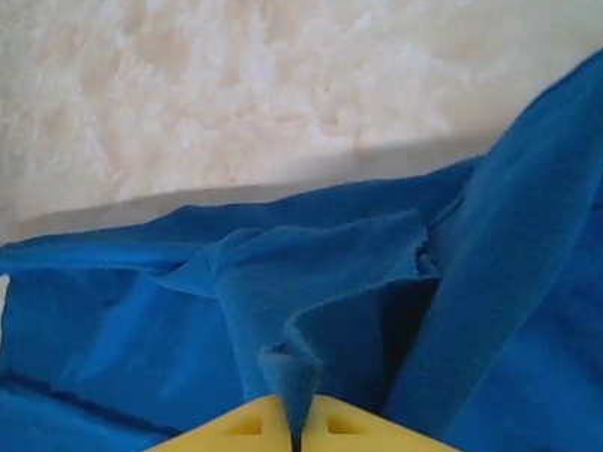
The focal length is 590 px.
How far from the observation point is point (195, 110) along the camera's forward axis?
1.369ft

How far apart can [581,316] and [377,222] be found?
0.094 metres

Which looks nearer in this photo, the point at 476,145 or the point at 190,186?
the point at 476,145

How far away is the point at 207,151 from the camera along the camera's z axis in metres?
0.403

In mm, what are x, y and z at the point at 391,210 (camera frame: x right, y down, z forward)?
(43, -8, 286)

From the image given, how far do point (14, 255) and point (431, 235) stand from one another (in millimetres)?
380

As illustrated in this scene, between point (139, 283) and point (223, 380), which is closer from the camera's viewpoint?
point (223, 380)

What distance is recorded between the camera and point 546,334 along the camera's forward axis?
236 mm

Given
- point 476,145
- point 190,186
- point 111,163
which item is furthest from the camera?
point 111,163

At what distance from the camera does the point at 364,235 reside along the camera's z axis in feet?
0.891

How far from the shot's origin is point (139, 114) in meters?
0.464

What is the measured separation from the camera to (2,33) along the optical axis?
0.685m

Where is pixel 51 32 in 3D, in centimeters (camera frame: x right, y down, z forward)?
(-25.8, -20.0, 59.3)

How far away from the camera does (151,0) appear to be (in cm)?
47.1

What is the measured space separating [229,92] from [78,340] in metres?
0.236

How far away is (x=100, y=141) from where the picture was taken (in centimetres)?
50.1

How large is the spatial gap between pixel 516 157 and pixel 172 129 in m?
0.289

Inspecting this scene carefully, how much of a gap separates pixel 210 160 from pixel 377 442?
340 millimetres

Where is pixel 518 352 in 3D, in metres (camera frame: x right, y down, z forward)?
(0.088, 0.051, 0.242)

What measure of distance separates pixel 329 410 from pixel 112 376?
1.283 feet

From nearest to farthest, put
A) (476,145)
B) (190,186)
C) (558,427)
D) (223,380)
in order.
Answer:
1. (558,427)
2. (476,145)
3. (223,380)
4. (190,186)

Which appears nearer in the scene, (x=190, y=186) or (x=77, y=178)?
(x=190, y=186)

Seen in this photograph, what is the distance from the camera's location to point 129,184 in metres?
0.463
